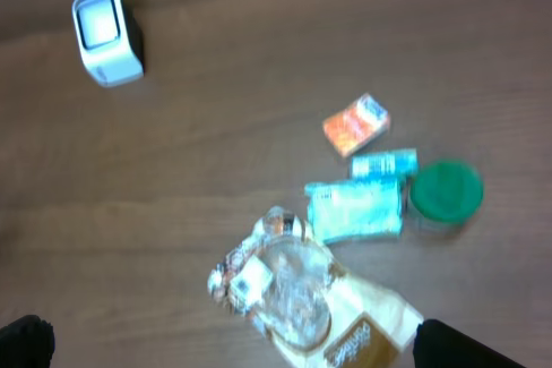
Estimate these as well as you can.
After going 0.2 meters forward, am I still short of the green-lidded jar @ 446,191?
Answer: yes
In this wrist-cam shot, is the green-lidded jar @ 446,191 on the left or the right side of the fingers?
Answer: right
